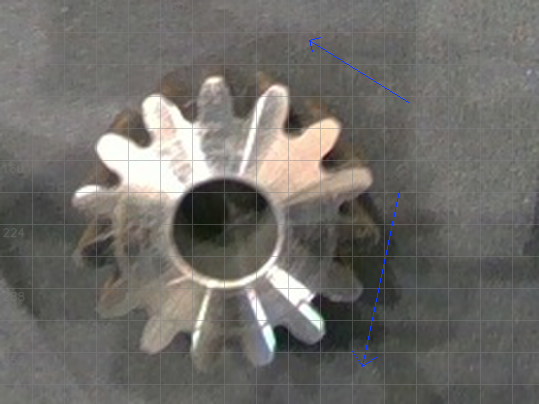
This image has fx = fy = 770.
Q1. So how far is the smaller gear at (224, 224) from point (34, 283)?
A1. 4.2 centimeters

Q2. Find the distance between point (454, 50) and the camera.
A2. 12.9 centimeters

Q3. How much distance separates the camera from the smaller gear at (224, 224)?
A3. 11.3 centimeters

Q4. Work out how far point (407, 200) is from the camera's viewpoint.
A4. 13.5 centimeters

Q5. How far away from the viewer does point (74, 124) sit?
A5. 12.6 centimeters

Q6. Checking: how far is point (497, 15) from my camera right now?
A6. 12.8 centimeters

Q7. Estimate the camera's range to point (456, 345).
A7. 14.3 centimeters

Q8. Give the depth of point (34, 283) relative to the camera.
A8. 13.3 centimeters

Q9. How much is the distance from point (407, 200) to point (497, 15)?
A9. 3.3 centimeters

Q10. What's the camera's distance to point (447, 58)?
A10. 12.9 centimeters

